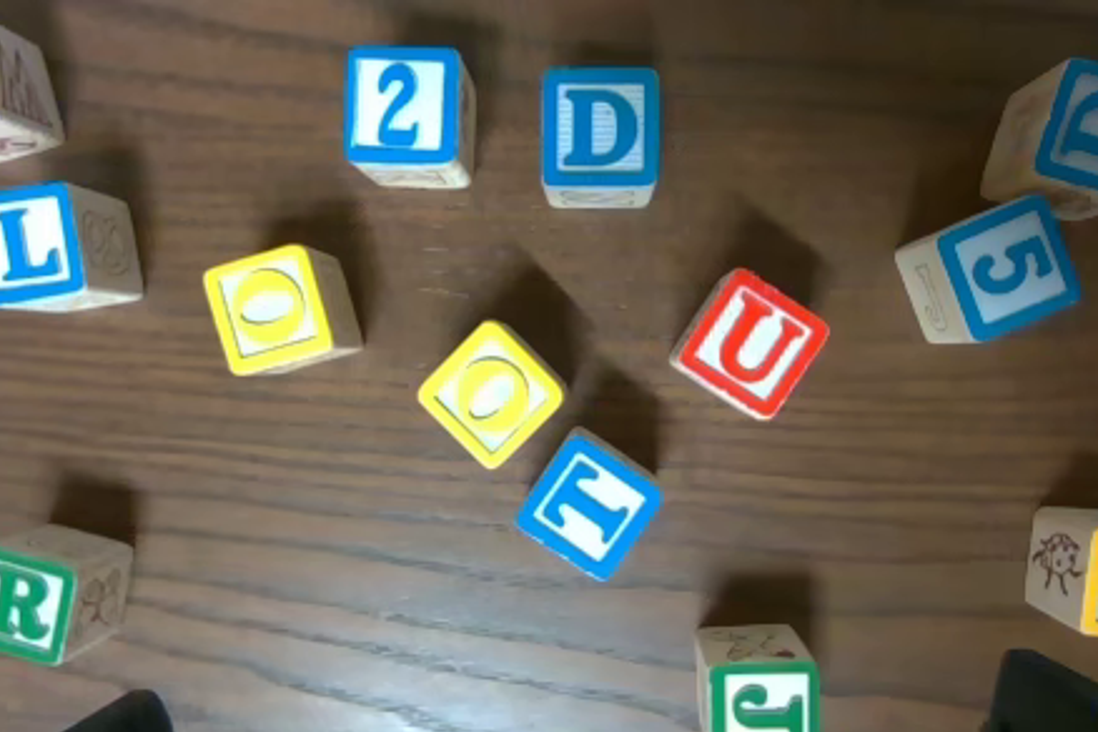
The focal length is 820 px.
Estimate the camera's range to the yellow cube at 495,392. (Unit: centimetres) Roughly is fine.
22 centimetres from the camera.
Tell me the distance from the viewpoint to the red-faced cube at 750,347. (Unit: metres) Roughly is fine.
0.21 metres or so.
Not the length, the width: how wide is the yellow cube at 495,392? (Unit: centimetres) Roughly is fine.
Around 3 centimetres, I'd say.
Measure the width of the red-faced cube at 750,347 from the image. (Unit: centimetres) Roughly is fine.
Around 3 centimetres across.
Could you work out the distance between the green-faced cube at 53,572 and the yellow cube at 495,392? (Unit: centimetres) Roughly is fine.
~14 centimetres
